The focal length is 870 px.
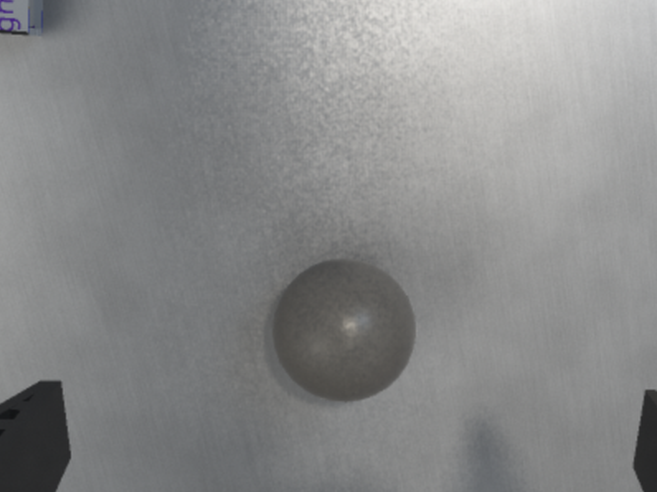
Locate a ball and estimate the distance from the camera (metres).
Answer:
(344,331), 0.238 metres

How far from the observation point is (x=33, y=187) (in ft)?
0.877

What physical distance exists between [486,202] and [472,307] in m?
0.035

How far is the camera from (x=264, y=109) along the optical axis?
26.5 cm

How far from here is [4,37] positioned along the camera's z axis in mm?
257

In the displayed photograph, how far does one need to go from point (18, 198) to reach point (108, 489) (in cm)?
10.1

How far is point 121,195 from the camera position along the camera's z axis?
0.882ft

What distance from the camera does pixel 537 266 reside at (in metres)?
0.279

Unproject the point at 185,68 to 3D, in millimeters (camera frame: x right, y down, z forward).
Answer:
(-42, -53, 261)

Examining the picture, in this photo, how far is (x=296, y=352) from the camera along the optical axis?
243mm

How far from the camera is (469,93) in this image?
0.873ft

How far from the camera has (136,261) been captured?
0.274 meters

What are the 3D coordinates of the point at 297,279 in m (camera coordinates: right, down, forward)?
(-0.009, 0.010, 0.252)
